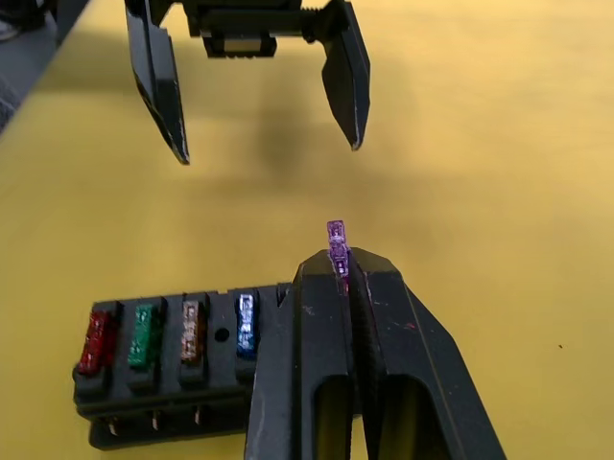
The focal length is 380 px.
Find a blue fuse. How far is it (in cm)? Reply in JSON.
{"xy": [247, 315], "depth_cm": 12.6}
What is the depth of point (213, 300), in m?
0.137
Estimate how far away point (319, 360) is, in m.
0.059
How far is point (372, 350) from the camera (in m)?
0.063
